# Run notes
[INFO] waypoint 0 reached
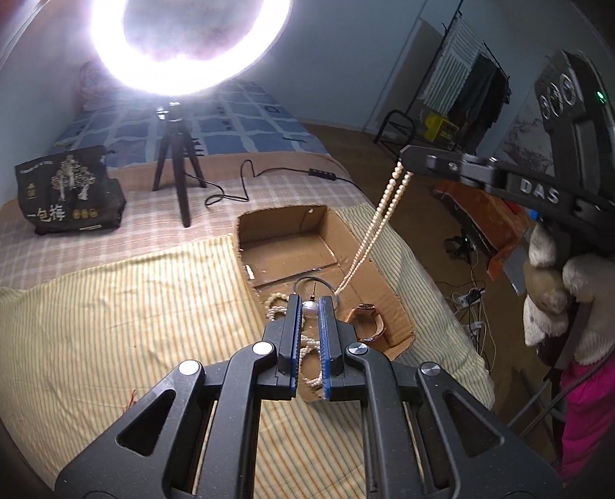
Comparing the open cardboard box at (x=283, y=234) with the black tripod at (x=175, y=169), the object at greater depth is the open cardboard box.
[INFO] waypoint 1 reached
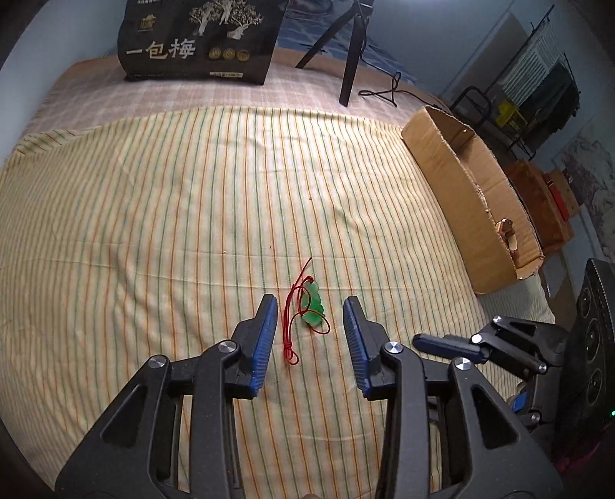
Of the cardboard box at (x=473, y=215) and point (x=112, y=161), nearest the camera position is point (x=112, y=161).
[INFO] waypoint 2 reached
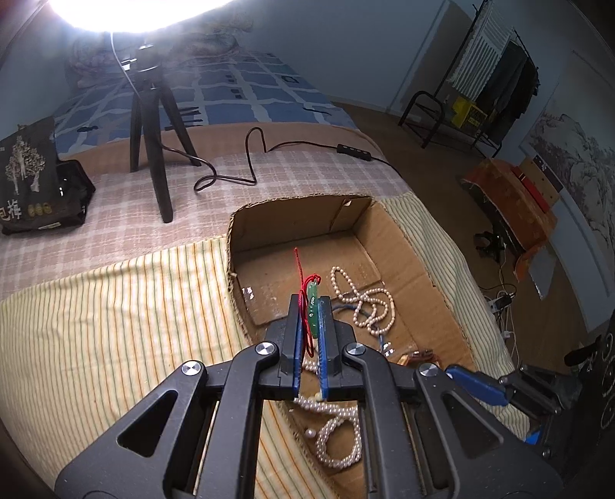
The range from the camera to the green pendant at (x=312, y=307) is 4.6 inches.
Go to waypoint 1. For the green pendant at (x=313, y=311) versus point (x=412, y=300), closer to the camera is the green pendant at (x=313, y=311).
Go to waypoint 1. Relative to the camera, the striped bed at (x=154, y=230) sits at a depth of 5.9 inches.
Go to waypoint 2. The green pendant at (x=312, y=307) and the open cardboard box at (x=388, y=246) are 6.5 inches apart.
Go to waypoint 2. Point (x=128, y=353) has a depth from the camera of 5.8 inches.
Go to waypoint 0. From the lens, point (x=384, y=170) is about 62.4 inches away.
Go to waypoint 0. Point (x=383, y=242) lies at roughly 18.7 inches from the camera.
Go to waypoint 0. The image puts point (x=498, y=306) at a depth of 40.4 inches.
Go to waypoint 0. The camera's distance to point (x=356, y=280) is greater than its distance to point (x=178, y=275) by 2.8 inches.
